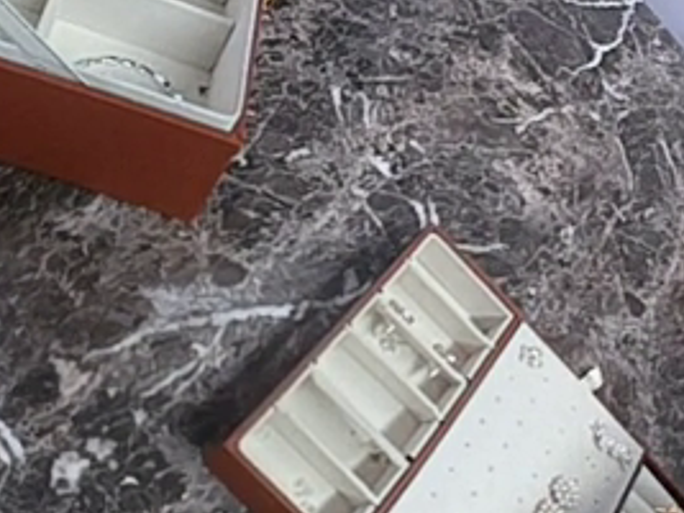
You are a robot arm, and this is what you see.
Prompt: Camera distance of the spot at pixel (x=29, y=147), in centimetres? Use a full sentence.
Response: The camera is separated from the spot at pixel (x=29, y=147) by 33 cm.

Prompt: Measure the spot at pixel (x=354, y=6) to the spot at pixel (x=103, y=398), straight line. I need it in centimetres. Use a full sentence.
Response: The real-world distance between the spot at pixel (x=354, y=6) and the spot at pixel (x=103, y=398) is approximately 29 cm.

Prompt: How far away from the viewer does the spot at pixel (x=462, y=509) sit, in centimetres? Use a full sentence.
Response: The depth of the spot at pixel (x=462, y=509) is 33 cm.

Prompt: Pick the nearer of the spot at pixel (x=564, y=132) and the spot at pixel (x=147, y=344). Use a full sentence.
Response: Weighing the spot at pixel (x=564, y=132) against the spot at pixel (x=147, y=344) for camera distance, the nearer is the spot at pixel (x=147, y=344).

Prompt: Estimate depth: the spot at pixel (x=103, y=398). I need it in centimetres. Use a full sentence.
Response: The spot at pixel (x=103, y=398) has a depth from the camera of 31 cm.

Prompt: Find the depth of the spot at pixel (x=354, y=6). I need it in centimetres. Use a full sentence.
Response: Along the camera's viewing axis, the spot at pixel (x=354, y=6) is 50 cm out.

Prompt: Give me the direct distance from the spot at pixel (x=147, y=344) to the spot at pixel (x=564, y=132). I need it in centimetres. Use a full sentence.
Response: Measured in 3D, the distance from the spot at pixel (x=147, y=344) to the spot at pixel (x=564, y=132) is 32 cm.

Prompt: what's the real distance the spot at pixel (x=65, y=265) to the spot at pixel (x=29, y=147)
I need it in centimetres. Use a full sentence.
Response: The 3D distance between the spot at pixel (x=65, y=265) and the spot at pixel (x=29, y=147) comes to 5 cm.

